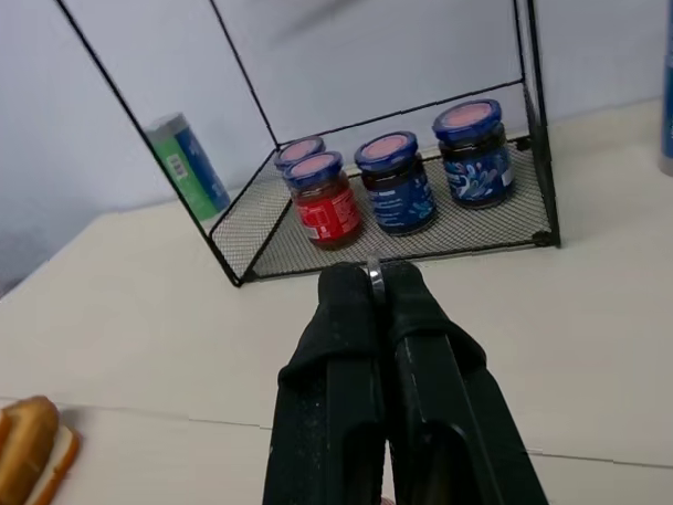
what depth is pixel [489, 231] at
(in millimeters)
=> 368 millimeters.
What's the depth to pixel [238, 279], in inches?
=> 17.2 inches.
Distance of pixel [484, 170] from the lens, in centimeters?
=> 37.0 centimeters.
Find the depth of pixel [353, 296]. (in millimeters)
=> 81 millimeters.
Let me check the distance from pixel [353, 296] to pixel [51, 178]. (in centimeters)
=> 91.9 centimeters.
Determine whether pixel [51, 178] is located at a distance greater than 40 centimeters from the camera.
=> Yes.
